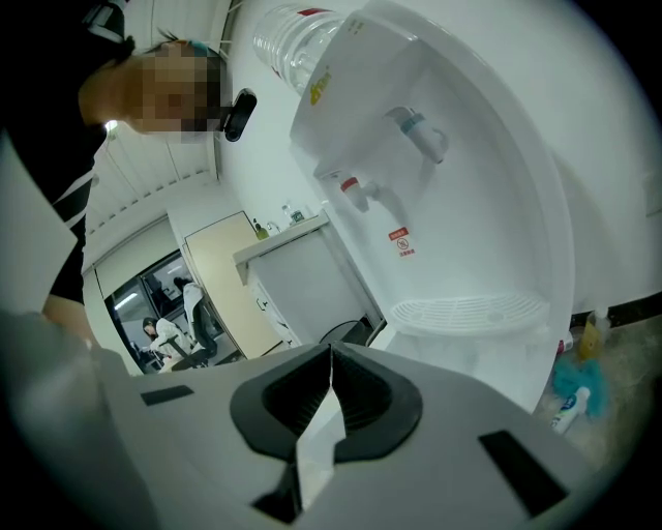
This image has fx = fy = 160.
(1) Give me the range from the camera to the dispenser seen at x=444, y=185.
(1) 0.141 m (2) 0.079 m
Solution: (1)
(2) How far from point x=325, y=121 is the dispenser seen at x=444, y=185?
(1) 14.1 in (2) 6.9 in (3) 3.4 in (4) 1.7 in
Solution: (2)
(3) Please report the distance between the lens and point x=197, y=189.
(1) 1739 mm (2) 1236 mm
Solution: (1)
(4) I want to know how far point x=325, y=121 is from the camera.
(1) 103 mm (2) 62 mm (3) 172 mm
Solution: (3)
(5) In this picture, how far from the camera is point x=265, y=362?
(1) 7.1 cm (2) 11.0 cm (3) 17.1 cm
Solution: (1)
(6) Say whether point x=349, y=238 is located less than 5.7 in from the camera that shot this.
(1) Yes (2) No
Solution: (2)
